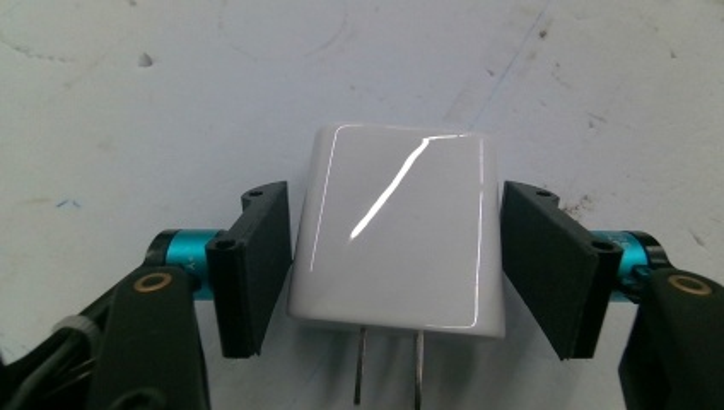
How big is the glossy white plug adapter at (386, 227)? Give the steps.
True size: about 4.2 cm
Edges: (301, 221), (499, 235)
Apparent size = sqrt((499 - 301)^2 + (235 - 221)^2) = 198 px
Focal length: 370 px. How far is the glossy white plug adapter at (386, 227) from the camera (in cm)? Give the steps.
Distance = focal length * true size / apparent size = 370 * 4.2 / 198 = 7.8 cm
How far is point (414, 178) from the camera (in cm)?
8.1
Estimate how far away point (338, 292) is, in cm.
7.3
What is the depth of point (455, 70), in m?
0.14
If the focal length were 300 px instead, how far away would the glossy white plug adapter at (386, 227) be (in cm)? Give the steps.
Distance = focal length * true size / apparent size = 300 * 4.2 / 198 = 6.4 cm
